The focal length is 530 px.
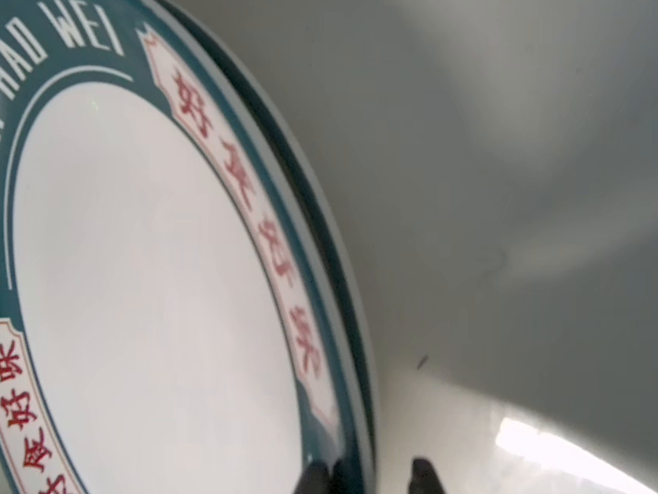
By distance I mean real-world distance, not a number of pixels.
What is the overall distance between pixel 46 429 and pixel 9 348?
28mm

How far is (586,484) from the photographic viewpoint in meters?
0.100

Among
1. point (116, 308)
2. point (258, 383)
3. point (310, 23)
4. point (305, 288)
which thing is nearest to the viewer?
point (305, 288)

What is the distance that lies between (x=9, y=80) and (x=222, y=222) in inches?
2.87

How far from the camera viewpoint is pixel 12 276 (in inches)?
7.02

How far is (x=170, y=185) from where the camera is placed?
0.436 feet

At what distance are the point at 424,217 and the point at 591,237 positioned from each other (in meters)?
0.030

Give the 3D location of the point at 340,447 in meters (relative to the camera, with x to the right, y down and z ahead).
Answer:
(0.002, 0.030, 0.090)

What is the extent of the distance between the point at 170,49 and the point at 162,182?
46 millimetres

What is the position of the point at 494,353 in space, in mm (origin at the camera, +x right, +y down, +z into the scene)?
(33, 19, 105)

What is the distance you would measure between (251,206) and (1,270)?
125mm

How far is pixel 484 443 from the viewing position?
11.2 cm

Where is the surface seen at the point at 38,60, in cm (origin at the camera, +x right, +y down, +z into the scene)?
(-7.3, -4.4, 13.5)

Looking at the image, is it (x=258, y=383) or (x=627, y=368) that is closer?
(x=627, y=368)

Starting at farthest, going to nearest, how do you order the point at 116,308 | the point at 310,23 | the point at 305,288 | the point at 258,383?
the point at 116,308
the point at 258,383
the point at 310,23
the point at 305,288

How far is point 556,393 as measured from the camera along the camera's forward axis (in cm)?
9.9

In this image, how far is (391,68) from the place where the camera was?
97 mm

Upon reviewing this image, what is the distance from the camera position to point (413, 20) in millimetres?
92

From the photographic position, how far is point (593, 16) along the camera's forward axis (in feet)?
0.250

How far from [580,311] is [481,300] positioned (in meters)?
0.018

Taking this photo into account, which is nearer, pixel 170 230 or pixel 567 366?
pixel 567 366

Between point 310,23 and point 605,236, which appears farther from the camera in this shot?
point 310,23

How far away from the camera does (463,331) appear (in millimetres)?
107
